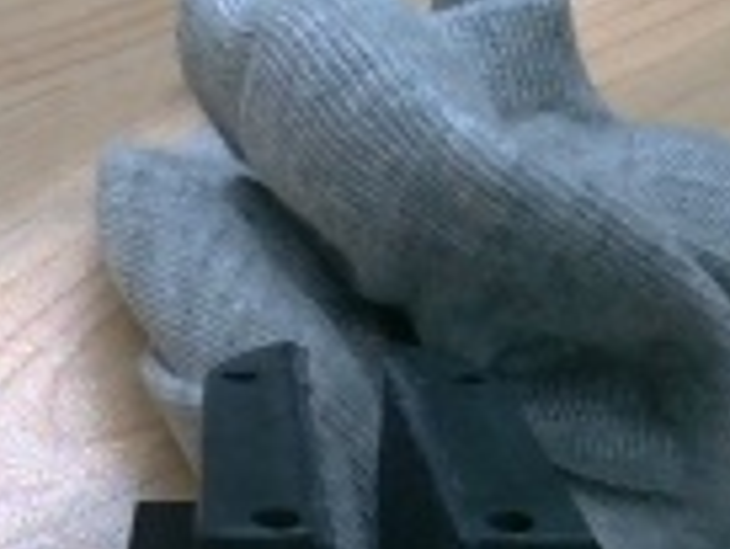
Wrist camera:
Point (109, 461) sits 12.1cm from the camera.
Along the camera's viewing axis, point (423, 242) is 9.7cm out.
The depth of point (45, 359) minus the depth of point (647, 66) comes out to -6.6cm.
